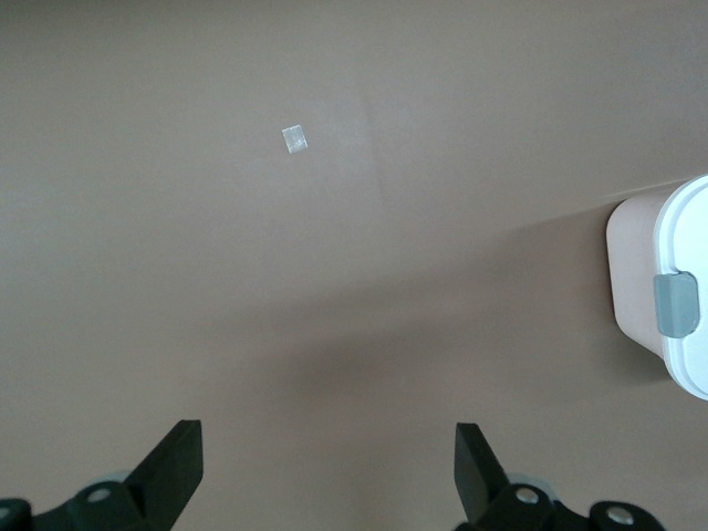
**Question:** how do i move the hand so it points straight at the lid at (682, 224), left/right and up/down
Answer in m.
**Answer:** right 0.321, then up 0.085

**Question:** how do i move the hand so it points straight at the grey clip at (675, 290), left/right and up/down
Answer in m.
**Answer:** right 0.321, then up 0.020

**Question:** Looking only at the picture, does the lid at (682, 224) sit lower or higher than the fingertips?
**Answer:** higher

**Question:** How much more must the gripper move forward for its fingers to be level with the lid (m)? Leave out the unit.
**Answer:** 0.252

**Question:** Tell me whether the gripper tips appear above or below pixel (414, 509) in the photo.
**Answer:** above

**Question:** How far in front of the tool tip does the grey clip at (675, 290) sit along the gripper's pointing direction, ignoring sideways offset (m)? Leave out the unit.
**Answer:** 0.254

